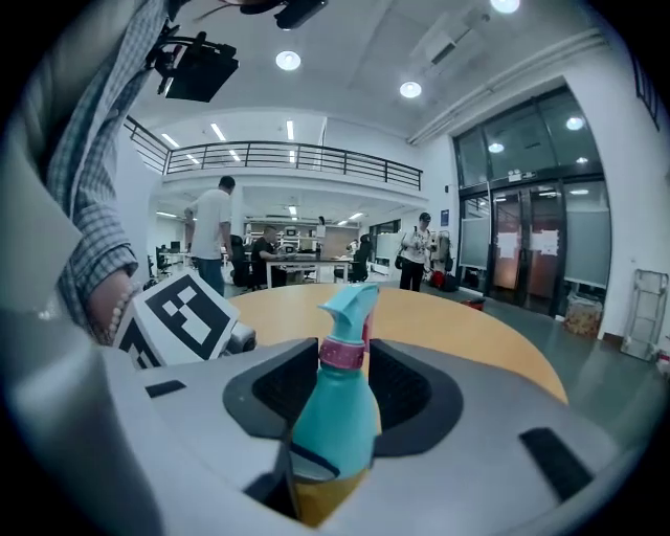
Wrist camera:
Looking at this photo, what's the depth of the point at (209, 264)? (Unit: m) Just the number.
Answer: 1.208
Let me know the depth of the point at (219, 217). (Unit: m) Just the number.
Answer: 1.202
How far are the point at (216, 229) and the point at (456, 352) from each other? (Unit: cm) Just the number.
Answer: 175.2
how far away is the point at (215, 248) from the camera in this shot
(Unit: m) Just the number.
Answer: 1.221
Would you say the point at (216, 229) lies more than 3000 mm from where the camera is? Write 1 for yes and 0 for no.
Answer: 0
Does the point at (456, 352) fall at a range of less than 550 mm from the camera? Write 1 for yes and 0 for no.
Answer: 1
